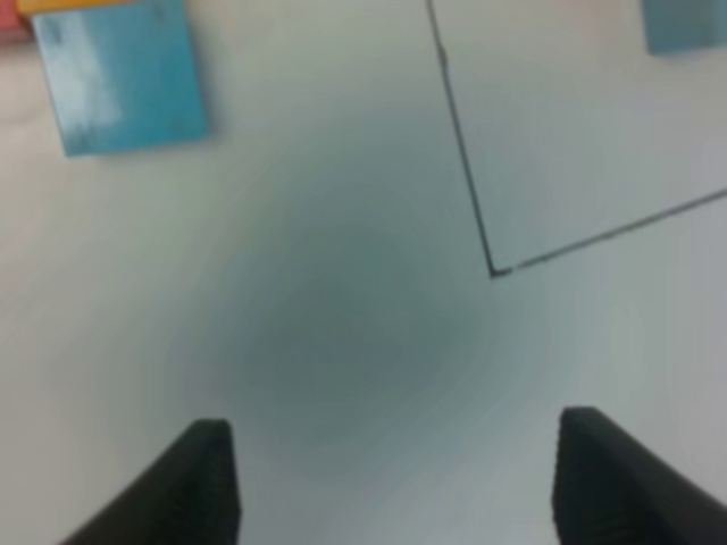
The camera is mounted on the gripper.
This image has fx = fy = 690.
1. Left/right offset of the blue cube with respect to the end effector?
left by 7.0 cm
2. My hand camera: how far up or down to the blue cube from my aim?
up by 4.9 cm
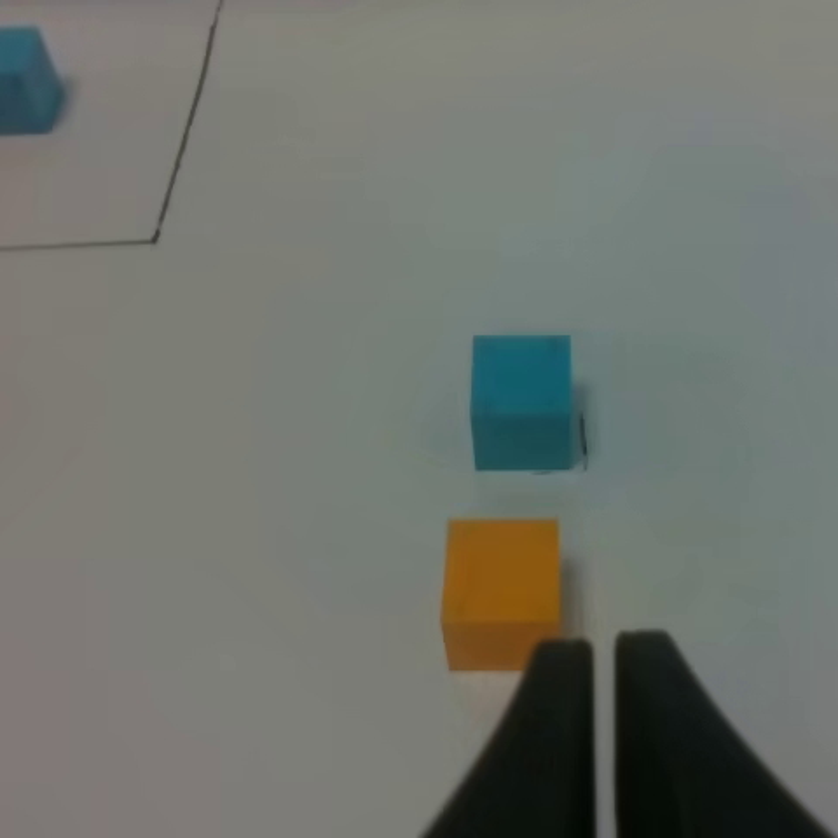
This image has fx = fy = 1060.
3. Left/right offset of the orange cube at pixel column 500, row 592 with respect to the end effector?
left by 1.6 cm
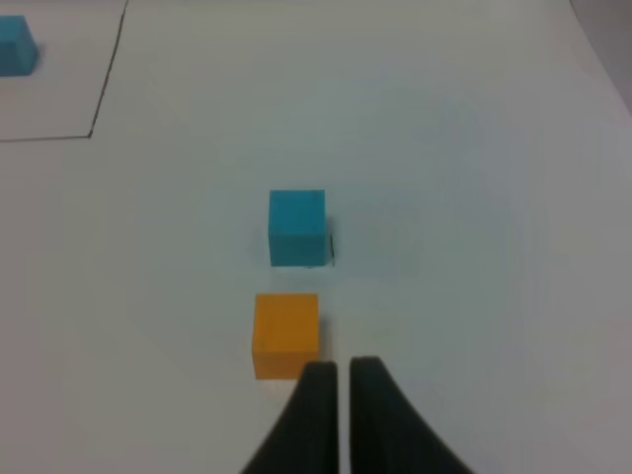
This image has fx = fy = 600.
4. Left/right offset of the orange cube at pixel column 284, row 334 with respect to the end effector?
left by 1.6 cm
